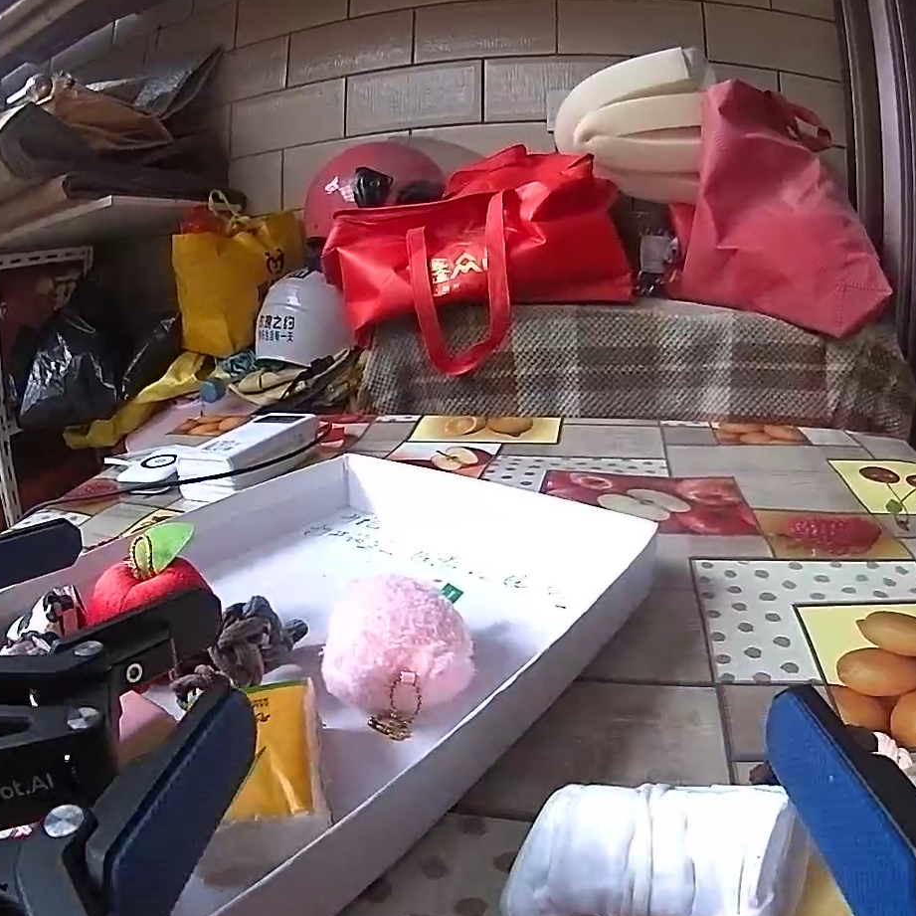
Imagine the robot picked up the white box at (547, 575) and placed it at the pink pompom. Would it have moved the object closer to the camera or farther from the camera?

closer

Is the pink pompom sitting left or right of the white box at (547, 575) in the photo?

left

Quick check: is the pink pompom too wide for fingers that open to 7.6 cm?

no

